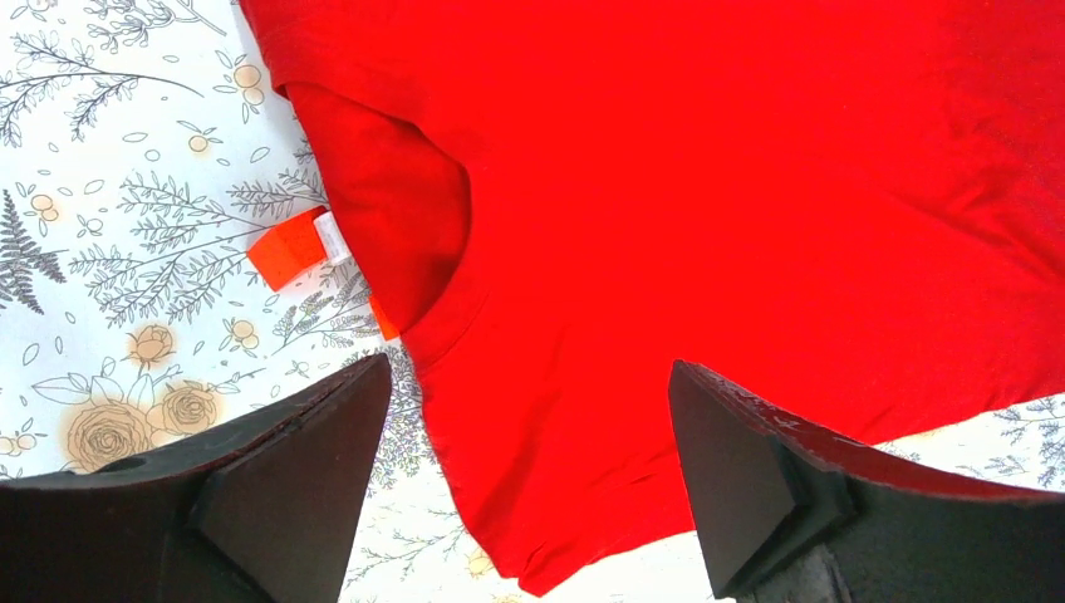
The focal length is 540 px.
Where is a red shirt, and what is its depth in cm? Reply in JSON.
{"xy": [766, 170], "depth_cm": 32.8}
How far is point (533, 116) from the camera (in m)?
0.291
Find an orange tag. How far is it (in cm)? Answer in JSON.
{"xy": [286, 251], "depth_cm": 26.9}
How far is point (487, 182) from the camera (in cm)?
28.1
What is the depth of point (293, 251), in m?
0.269
